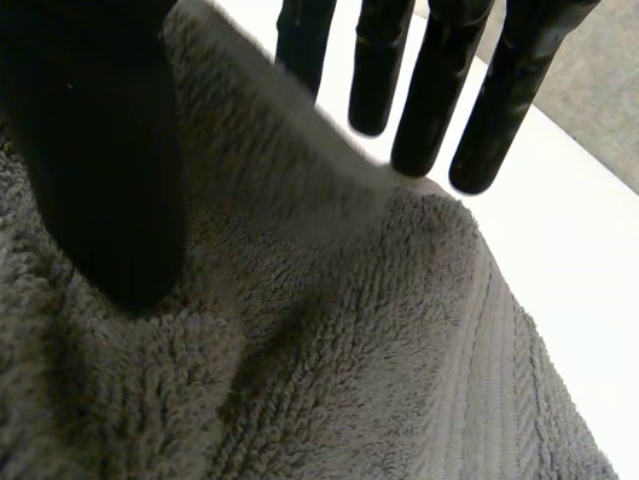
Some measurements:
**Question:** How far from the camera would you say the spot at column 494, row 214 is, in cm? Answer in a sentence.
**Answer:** The camera sees the spot at column 494, row 214 at a depth of 41.5 centimeters.

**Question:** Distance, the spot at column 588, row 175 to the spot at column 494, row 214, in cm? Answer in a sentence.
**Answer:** The straight-line distance between the spot at column 588, row 175 and the spot at column 494, row 214 is 17.1 centimeters.

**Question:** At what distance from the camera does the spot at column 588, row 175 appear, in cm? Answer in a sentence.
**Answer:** In camera coordinates, the spot at column 588, row 175 has a depth of 51.0 centimeters.

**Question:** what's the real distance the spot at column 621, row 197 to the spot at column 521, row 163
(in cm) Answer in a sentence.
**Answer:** The real-world distance between the spot at column 621, row 197 and the spot at column 521, row 163 is approximately 11.1 centimeters.

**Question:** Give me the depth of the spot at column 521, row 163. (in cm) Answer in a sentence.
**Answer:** As far as I can tell, the spot at column 521, row 163 is 49.5 centimeters from the camera.

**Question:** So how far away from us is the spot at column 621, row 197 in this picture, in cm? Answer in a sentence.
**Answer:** Looking through the camera, the spot at column 621, row 197 is about 50.0 centimeters away.

